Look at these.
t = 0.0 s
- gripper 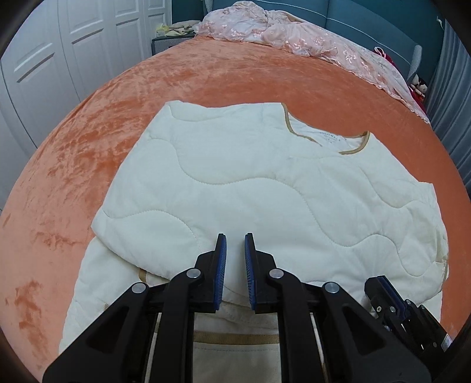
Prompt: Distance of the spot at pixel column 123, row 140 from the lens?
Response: From where the picture was taken, the spot at pixel column 123, row 140 is about 9.7 in away.

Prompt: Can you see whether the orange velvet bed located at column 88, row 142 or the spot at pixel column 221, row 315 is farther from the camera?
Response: Depth comparison of the orange velvet bed located at column 88, row 142 and the spot at pixel column 221, row 315: the farther is the orange velvet bed located at column 88, row 142.

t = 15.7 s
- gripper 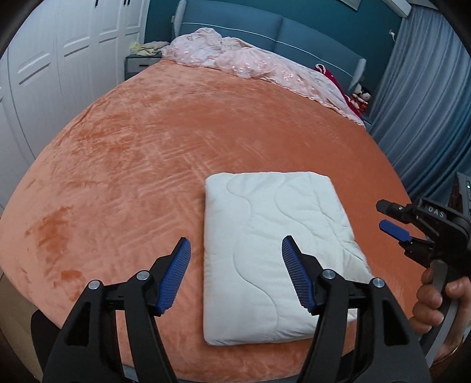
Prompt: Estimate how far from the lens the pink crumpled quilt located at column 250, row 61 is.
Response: Along the camera's viewing axis, the pink crumpled quilt located at column 250, row 61 is 42.4 in out.

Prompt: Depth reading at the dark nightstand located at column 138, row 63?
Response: Relative to the camera, the dark nightstand located at column 138, row 63 sits at a depth of 49.6 in.

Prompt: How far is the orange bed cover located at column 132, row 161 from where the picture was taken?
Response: From the lens, the orange bed cover located at column 132, row 161 is about 16.0 in away.

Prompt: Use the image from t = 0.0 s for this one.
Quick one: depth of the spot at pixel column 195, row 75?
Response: The spot at pixel column 195, row 75 has a depth from the camera of 16.1 in.

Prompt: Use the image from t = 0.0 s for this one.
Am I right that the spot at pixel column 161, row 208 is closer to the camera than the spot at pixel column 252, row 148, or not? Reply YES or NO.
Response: YES

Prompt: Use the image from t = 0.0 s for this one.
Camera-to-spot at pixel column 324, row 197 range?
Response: From the lens, the spot at pixel column 324, row 197 is about 5.8 in away.

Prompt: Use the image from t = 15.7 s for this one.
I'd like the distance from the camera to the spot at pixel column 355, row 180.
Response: The range from the camera to the spot at pixel column 355, row 180 is 24.3 in.

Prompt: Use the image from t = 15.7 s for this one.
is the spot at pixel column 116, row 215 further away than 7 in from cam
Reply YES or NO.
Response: YES

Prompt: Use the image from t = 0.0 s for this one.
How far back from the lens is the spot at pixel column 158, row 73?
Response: Looking through the camera, the spot at pixel column 158, row 73 is about 16.6 in away.

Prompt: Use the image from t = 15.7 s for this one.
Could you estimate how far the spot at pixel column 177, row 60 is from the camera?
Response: In camera coordinates, the spot at pixel column 177, row 60 has a depth of 40.9 in.

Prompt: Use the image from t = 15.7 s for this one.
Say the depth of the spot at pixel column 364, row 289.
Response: From where the picture was taken, the spot at pixel column 364, row 289 is about 2.5 in away.

